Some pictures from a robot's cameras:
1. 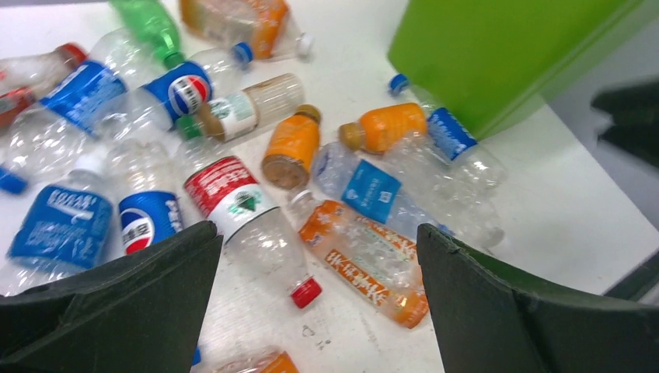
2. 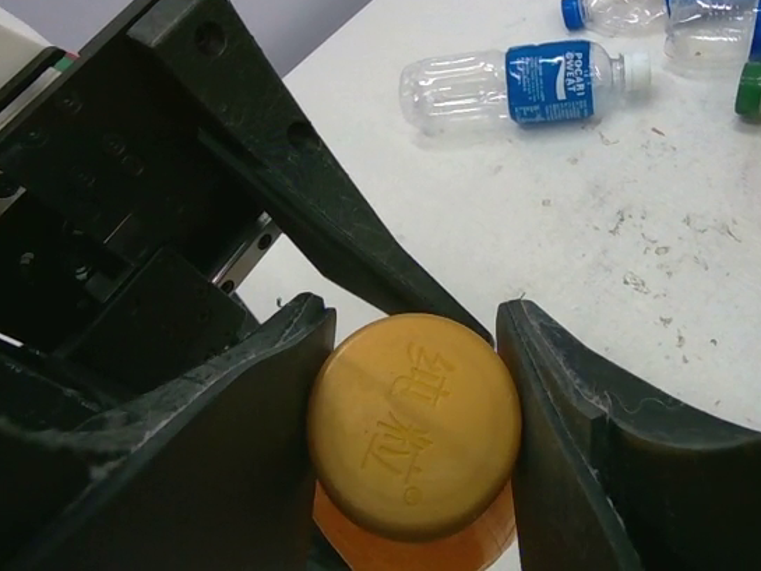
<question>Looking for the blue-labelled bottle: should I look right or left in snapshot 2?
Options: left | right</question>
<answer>right</answer>
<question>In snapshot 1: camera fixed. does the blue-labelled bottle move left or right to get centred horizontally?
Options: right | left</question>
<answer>right</answer>
